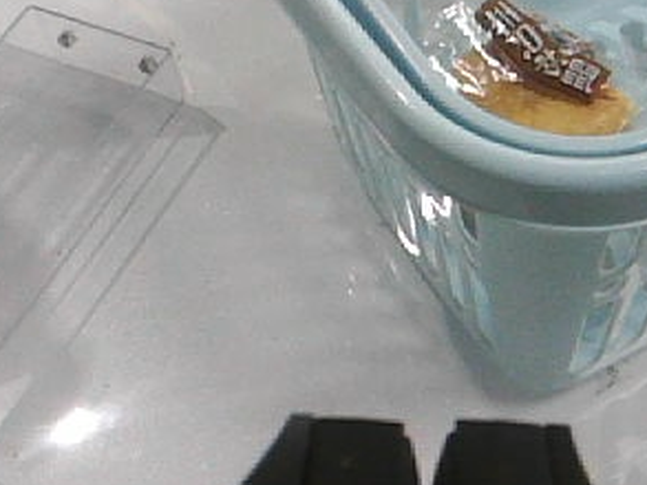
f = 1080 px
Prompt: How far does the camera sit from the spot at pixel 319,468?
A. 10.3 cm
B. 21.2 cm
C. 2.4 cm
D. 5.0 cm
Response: A.

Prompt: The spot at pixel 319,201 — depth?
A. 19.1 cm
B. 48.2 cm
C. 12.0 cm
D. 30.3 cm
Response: B.

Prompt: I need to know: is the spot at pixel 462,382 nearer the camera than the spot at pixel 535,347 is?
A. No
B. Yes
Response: A.

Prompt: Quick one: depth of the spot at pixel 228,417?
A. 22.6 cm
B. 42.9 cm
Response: B.

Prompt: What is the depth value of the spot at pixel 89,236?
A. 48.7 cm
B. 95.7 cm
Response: A.

